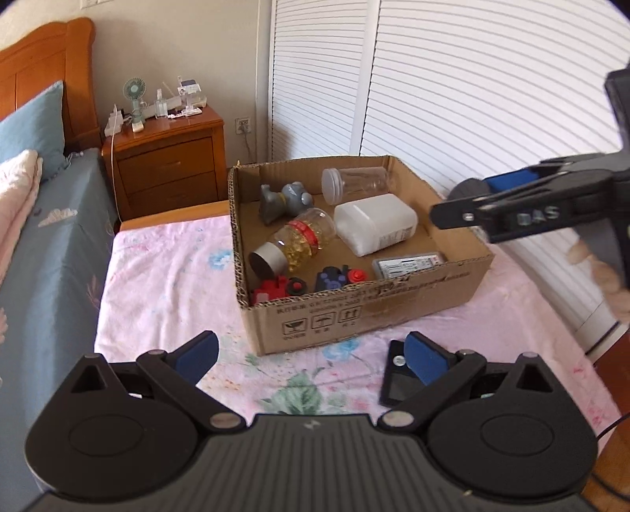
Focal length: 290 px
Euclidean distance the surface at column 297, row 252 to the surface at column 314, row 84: 93.0 cm
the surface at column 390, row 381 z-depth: 23.9 cm
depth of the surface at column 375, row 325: 27.3 cm
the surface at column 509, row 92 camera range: 37.6 cm
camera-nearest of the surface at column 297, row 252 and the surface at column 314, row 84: the surface at column 297, row 252
